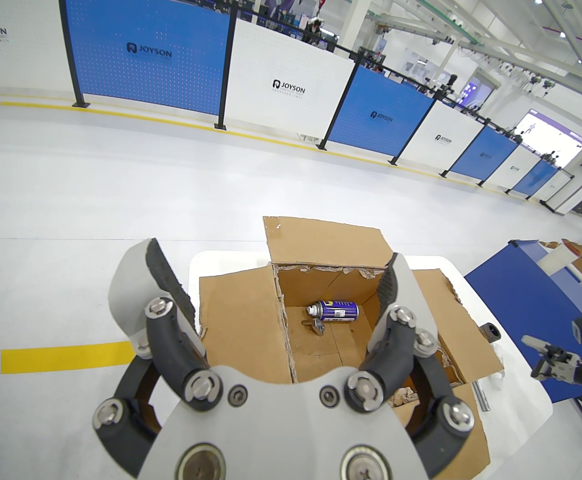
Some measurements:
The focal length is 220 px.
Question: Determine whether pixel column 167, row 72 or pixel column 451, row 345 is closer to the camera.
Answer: pixel column 451, row 345

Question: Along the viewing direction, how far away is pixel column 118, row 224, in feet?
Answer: 4.3

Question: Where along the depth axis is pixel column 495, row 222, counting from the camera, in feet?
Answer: 12.2

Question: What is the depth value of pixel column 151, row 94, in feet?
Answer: 7.3

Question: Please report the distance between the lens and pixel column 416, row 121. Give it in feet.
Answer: 10.9

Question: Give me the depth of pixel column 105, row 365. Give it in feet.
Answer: 2.8

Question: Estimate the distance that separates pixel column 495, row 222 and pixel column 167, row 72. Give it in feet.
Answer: 17.9

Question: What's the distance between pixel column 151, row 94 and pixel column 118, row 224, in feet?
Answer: 5.9

